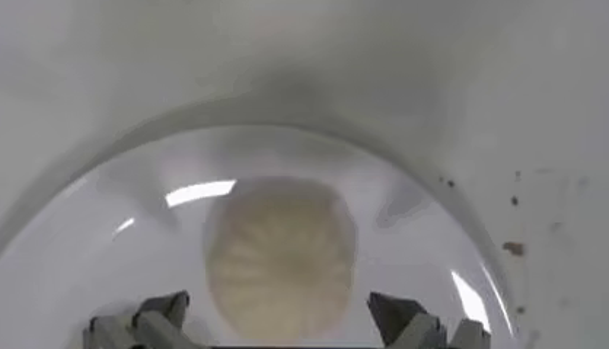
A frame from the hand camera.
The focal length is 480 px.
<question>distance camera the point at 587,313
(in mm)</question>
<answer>315 millimeters, roughly.</answer>
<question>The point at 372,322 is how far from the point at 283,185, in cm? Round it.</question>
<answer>Roughly 10 centimeters.</answer>
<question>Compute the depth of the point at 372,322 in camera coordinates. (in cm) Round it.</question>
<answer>28 centimeters from the camera.</answer>
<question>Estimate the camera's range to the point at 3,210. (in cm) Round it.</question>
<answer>The point at 3,210 sits about 25 centimeters away.</answer>
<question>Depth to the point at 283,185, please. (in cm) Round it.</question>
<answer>Around 27 centimeters.</answer>
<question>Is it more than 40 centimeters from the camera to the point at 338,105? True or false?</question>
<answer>false</answer>
